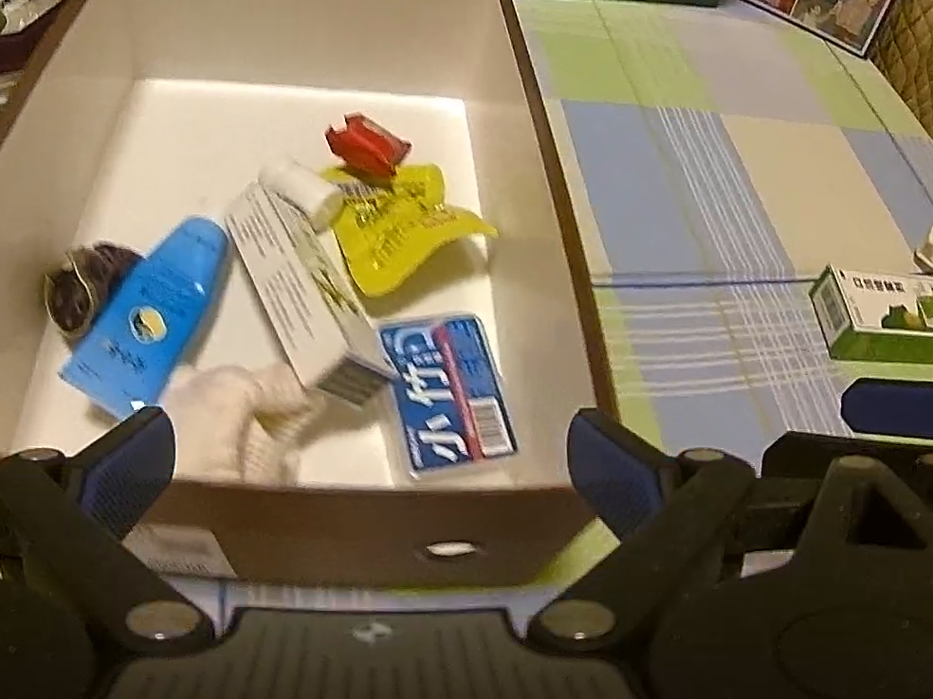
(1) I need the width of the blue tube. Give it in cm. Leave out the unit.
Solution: 4.1
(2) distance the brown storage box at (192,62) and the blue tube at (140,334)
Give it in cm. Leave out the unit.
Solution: 21.9
